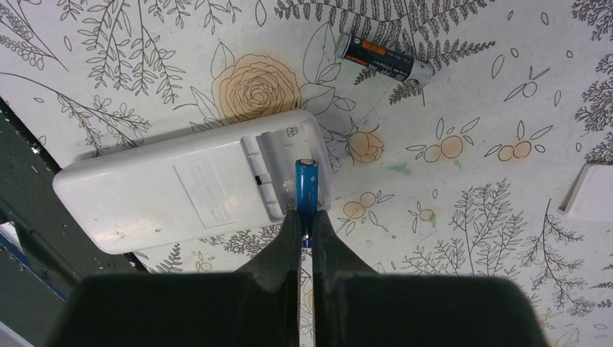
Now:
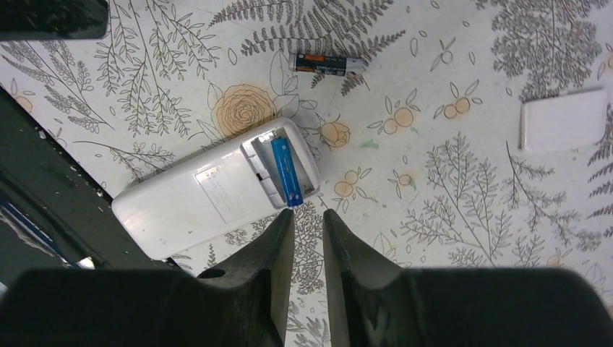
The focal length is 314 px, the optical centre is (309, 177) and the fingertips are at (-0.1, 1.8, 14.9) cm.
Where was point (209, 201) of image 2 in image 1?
[189, 199]
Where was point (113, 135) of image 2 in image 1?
[64, 78]
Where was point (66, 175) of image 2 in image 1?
out of view
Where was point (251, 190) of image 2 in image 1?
[245, 195]
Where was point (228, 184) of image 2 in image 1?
[216, 183]
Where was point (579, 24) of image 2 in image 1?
out of view
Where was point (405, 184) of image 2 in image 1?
[424, 219]
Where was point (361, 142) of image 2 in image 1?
[392, 163]
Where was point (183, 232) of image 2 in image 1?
[149, 229]
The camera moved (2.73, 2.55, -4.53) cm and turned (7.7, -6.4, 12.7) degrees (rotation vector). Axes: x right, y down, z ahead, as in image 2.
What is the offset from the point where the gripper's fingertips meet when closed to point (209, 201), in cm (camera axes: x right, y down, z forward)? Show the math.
Match in image 1: (189, 199)
Lens distortion: small
Without the rotation = (189, 199) rotated by (-7.7, 6.4, -12.7) degrees = (237, 262)
Parallax in y = 262 − 201 = 61 px
Pixels from centre = 262 − 177 = 85 px
Depth = (focal length × move down − pixels from centre × move ahead) ÷ parallax = (314 × 2.55 − 85 × (-4.53)) ÷ 61 = (800.7 − (-385.05)) ÷ 61 = 1185.75 ÷ 61 = 19.4 cm
Right of the camera = (x − centre x) × depth ÷ focal length = (209 − 309) × 19.4 ÷ 314 = -6.2 cm
Down from the camera = (y − centre y) × depth ÷ focal length = (201 − 177) × 19.4 ÷ 314 = 1.5 cm
From the fingertips = (right, down, depth) − fingertips = (-6.2, 1.5, 19.4) − (-0.1, 1.8, 14.9) = (-6.1, -0.3, 4.5) cm
Between the fingers? no
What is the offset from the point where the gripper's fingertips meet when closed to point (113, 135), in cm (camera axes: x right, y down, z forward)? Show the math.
Match in image 1: (64, 78)
Lens distortion: small
Without the rotation = (64, 78) rotated by (-7.7, 6.4, -12.7) degrees = (111, 175)
Parallax in y = 175 − 135 = 40 px
Pixels from centre = 175 − 177 = -2 px
Depth = (focal length × move down − pixels from centre × move ahead) ÷ parallax = (314 × 2.55 − (-2) × (-4.53)) ÷ 40 = (800.7 − 9.06) ÷ 40 = 791.64 ÷ 40 = 19.8 cm
Right of the camera = (x − centre x) × depth ÷ focal length = (113 − 309) × 19.8 ÷ 314 = -12.4 cm
Down from the camera = (y − centre y) × depth ÷ focal length = (135 − 177) × 19.8 ÷ 314 = -2.6 cm
From the fingertips = (right, down, depth) − fingertips = (-12.4, -2.6, 19.8) − (-0.1, 1.8, 14.9) = (-12.3, -4.4, 4.9) cm
Between the fingers? no
